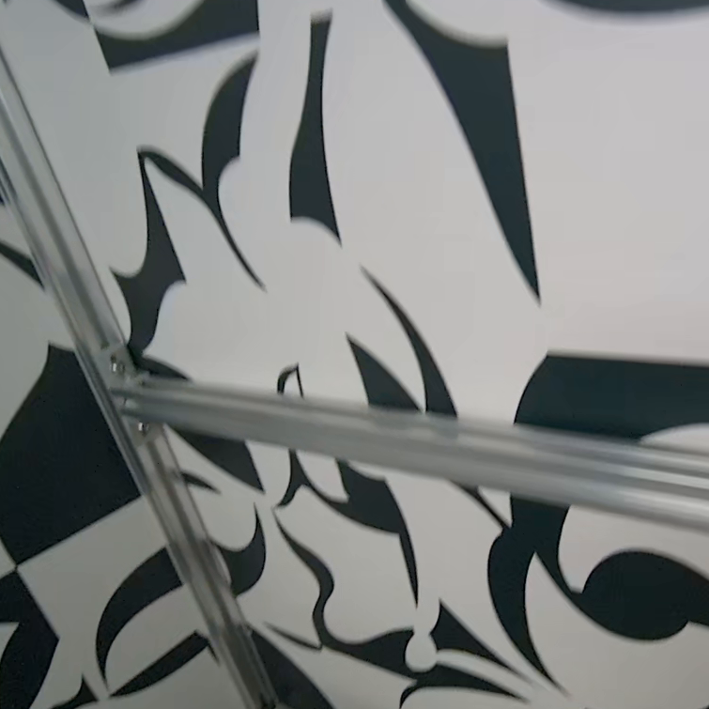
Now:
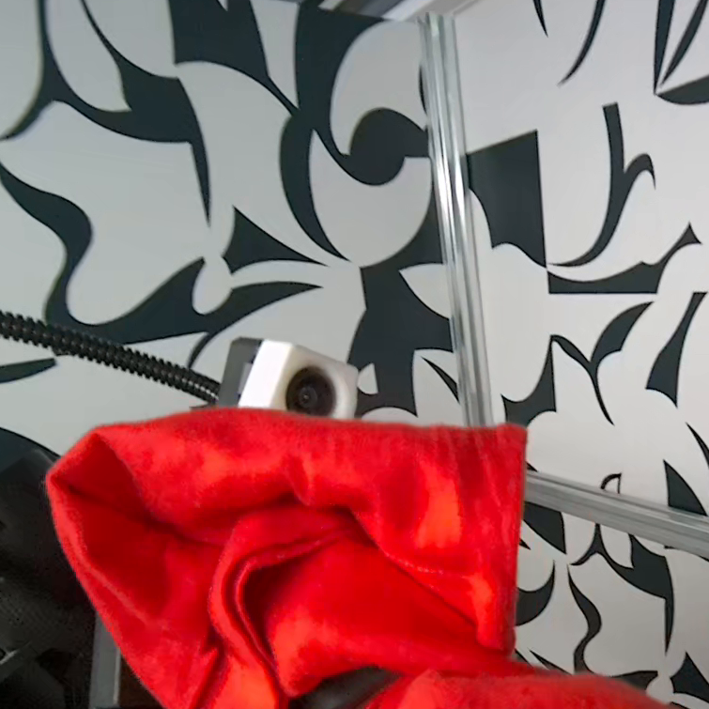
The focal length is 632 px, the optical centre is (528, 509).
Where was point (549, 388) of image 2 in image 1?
[165, 244]
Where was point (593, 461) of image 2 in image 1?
[257, 353]
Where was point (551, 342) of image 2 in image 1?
[143, 162]
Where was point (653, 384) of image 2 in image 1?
[299, 208]
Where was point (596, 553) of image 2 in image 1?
[301, 487]
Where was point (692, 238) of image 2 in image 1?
out of view
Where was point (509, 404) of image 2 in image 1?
[124, 282]
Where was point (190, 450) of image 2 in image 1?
moved
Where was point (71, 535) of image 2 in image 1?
moved
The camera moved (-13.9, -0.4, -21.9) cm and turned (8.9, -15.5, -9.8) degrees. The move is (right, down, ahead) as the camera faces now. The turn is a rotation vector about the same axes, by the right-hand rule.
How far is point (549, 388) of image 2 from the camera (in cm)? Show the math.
In image 1: (165, 244)
Lens distortion: small, but non-square pixels can throw off triangulation
Estimated depth ≈ 81.4 cm
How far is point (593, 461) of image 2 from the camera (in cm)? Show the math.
In image 1: (257, 353)
Lens distortion: small, but non-square pixels can throw off triangulation
Estimated depth ≈ 79.1 cm
